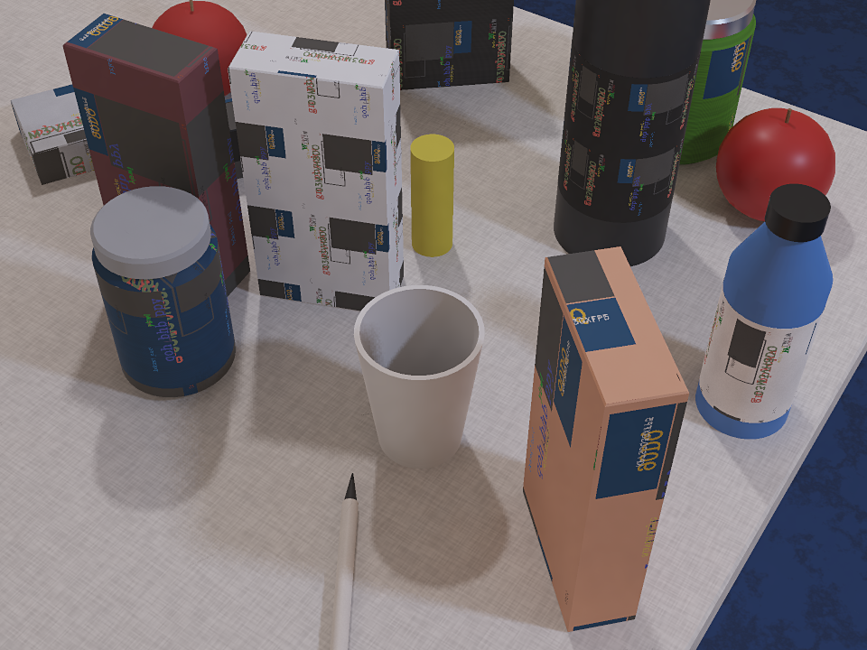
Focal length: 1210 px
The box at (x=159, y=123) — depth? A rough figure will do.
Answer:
677 mm
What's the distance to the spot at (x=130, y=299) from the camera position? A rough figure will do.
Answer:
654 mm
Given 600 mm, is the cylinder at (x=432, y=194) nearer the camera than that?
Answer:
nope
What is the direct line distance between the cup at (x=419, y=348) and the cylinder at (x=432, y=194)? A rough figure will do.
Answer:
125 mm
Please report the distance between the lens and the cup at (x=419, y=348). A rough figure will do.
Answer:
685 mm
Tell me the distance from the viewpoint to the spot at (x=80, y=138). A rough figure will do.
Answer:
846 mm
